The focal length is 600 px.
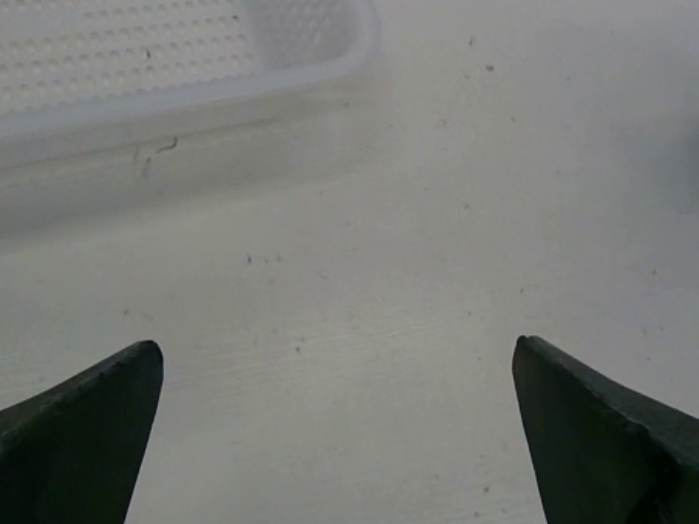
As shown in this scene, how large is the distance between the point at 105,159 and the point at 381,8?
0.776 ft

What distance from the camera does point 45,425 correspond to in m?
0.10

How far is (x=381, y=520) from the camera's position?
0.35 metres

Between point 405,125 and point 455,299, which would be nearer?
point 455,299

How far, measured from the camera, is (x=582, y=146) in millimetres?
469

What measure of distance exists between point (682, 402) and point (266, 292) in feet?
1.00

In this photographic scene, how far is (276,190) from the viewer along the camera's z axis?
15.60 inches

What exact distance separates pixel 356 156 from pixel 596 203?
19.1 cm

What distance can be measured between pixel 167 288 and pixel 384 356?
0.453 ft

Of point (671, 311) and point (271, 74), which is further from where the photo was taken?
point (671, 311)

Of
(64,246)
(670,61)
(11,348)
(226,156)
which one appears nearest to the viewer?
(11,348)

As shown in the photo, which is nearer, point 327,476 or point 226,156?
point 327,476

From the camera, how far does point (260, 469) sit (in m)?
0.34

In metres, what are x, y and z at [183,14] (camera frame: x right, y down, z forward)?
(-0.114, -0.170, 0.413)

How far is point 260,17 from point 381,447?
0.30 meters

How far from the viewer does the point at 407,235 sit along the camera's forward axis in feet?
1.34

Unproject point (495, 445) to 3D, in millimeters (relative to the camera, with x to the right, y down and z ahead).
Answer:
(93, 116, 381)

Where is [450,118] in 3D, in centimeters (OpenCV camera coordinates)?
(7.6, -10.8, 44.7)

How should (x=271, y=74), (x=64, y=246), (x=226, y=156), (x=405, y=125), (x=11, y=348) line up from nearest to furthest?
(x=271, y=74) < (x=11, y=348) < (x=64, y=246) < (x=226, y=156) < (x=405, y=125)

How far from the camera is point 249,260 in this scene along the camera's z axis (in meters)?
0.38

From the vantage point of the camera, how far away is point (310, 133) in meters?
0.41

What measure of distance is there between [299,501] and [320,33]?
27.4cm

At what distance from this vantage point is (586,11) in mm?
515
